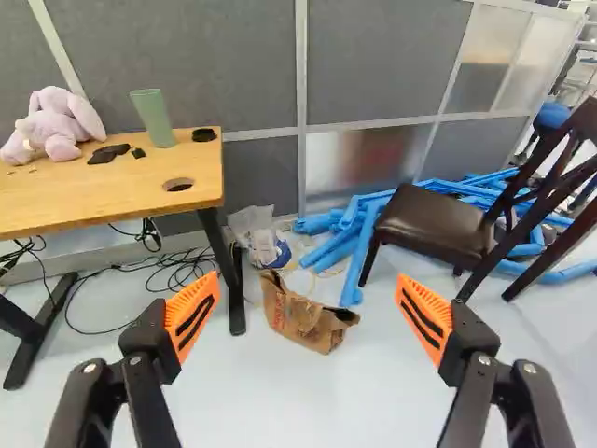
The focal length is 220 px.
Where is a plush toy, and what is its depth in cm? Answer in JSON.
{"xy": [57, 126], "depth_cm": 67.6}
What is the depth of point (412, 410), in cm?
78.2
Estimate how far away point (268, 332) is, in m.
0.985
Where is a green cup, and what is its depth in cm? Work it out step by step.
Pixel: (154, 117)
Edge pixels: (142, 121), (167, 113)
Size in pixels = sqrt((167 - 142)^2 + (121 - 113)^2) = 26 px
Real size: about 8.2 cm
Distance from the camera = focal length * real size / size in pixels = 220 * 8.2 / 26 = 69.4 cm
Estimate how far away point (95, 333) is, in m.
0.962
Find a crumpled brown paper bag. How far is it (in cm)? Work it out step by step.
Pixel: (304, 312)
Edge pixels: (263, 294), (343, 337)
Size in pixels = sqrt((343 - 263)^2 + (337 - 294)^2) = 91 px
Real size: about 36.4 cm
Distance from the camera = focal length * real size / size in pixels = 220 * 36.4 / 91 = 88.0 cm
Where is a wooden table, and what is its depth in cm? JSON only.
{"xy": [93, 203], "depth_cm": 51.4}
